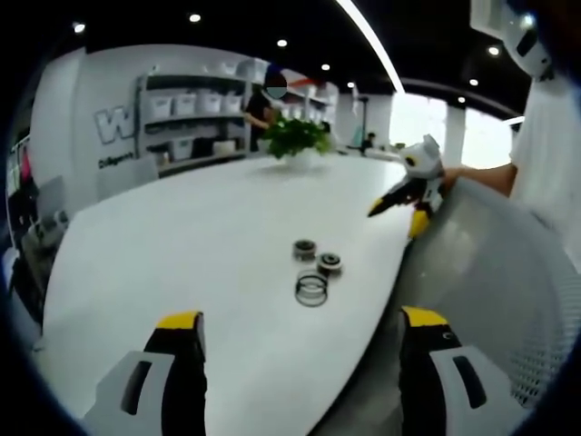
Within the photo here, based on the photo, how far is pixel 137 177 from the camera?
85.5 cm

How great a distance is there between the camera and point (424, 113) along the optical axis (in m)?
3.574

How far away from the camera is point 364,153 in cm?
217.7

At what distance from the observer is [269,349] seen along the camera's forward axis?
0.576ft

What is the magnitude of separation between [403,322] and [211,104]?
2.538 m

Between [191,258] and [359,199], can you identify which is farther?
[359,199]

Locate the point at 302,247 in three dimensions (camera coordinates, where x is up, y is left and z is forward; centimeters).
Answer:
(-4.0, -0.9, 32.2)

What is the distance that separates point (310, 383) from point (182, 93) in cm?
296.5

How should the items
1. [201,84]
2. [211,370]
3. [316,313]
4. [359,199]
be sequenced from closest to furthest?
[211,370] < [316,313] < [359,199] < [201,84]

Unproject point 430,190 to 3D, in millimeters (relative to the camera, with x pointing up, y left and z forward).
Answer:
(60, -240, 284)

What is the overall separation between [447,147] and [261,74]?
14.767 ft

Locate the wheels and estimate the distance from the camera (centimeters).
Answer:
[328,262], 28.9 centimeters

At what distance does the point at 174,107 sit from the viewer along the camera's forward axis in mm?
1529

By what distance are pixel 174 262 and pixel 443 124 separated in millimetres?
5602

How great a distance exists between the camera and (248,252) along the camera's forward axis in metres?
0.336

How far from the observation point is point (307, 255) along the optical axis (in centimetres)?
31.6

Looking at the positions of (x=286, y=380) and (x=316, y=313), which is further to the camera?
(x=316, y=313)

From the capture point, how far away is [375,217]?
1.610ft
